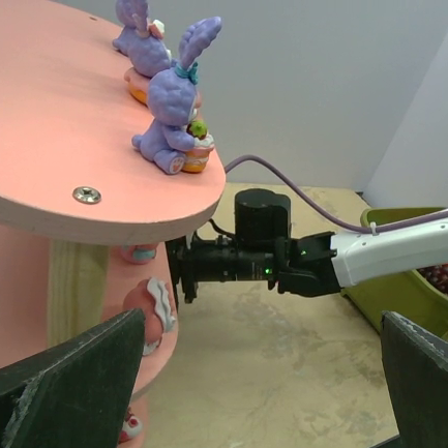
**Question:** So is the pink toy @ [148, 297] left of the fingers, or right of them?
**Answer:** left

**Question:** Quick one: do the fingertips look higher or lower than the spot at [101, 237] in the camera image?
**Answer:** lower

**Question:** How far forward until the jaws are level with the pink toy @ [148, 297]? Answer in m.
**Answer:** 0.099

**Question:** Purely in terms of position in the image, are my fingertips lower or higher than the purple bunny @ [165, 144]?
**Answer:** lower

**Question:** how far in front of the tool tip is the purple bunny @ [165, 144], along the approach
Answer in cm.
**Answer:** 13.4

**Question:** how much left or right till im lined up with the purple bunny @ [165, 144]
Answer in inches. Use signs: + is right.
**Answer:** -2.5

